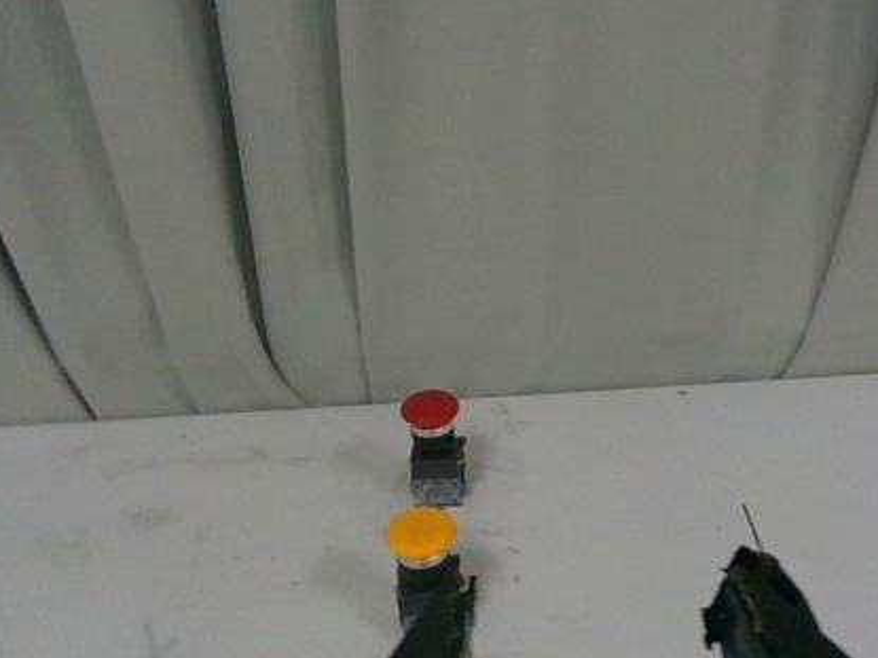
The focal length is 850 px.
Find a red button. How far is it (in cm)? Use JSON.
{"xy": [432, 409], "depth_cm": 54.9}
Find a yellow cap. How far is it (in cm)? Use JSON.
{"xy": [422, 534], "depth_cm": 44.8}
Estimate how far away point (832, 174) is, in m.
0.559
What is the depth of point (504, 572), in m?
0.526
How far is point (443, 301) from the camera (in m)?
0.612
